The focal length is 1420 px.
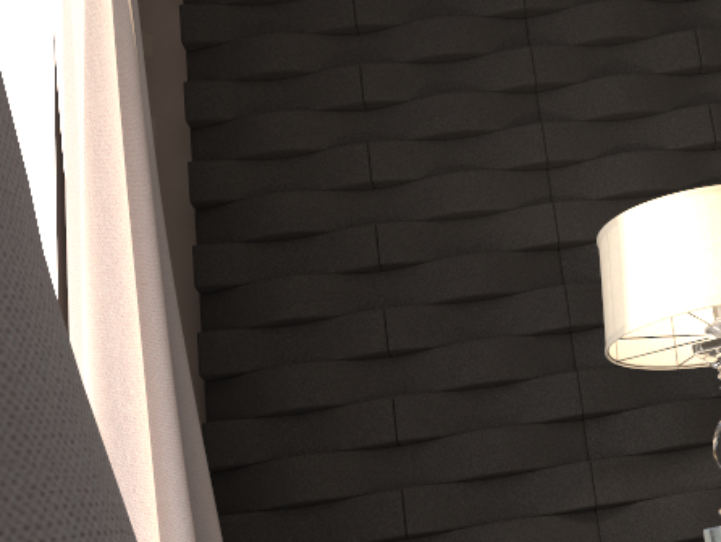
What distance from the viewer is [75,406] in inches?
16.7

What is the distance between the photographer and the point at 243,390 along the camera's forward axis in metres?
3.22

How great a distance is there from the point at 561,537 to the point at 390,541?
0.36m

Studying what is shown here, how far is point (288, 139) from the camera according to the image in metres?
3.36

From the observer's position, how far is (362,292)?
129 inches

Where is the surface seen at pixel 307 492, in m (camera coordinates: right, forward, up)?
(-0.10, 3.11, -0.46)

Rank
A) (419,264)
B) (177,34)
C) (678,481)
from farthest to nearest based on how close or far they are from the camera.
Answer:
(177,34) → (419,264) → (678,481)

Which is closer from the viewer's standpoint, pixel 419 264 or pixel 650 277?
pixel 650 277

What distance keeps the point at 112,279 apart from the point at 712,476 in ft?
4.42

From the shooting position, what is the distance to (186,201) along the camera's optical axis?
3438 mm

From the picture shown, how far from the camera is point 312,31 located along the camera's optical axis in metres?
3.46

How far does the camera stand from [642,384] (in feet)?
10.2

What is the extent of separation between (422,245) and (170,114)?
0.69 m

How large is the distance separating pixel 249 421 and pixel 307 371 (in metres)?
0.16

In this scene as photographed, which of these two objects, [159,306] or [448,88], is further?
[448,88]

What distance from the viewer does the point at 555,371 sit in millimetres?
3157

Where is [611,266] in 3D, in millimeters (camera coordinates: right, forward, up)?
(456, 2606, 7)

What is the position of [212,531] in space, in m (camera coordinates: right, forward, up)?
(-0.26, 2.83, -0.49)

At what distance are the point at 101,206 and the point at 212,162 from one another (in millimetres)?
881

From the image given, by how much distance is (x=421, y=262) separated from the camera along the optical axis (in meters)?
3.26

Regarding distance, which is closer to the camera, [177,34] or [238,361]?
[238,361]

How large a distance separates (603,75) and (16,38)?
190 centimetres

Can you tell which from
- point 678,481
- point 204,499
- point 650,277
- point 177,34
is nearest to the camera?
point 650,277
